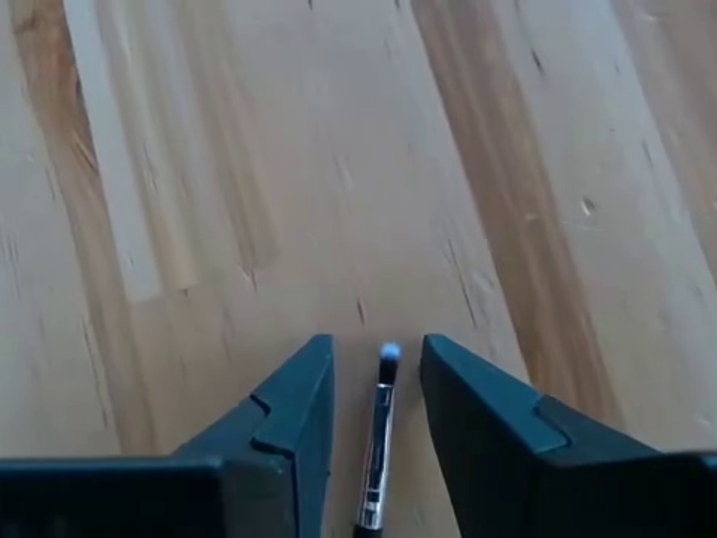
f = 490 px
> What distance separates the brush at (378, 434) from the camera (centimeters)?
10.4 cm.
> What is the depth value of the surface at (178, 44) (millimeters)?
116 mm.
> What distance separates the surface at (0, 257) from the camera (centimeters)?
11.6 cm.
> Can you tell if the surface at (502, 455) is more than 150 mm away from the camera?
No.
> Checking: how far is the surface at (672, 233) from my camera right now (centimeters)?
10.4 cm.
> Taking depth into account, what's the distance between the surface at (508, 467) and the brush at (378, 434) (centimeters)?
4.2 cm.
